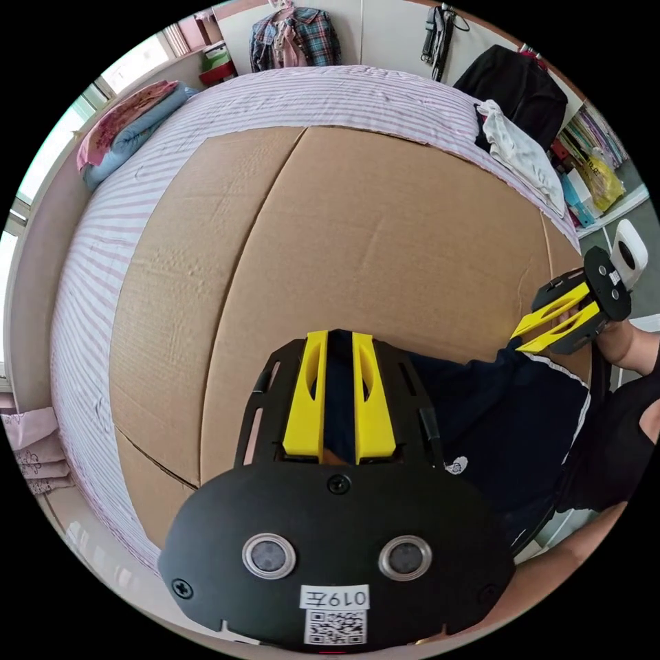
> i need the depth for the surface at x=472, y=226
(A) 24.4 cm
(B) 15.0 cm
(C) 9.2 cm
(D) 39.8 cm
A
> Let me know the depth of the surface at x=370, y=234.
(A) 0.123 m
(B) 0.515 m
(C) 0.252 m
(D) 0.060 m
C
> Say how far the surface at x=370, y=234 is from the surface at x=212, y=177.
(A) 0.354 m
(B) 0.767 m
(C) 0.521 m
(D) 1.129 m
A
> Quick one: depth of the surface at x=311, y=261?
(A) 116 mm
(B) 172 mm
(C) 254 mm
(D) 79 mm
C
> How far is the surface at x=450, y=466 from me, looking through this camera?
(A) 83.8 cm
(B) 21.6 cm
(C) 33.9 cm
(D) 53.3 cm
B
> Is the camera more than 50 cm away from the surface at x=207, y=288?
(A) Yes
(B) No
B
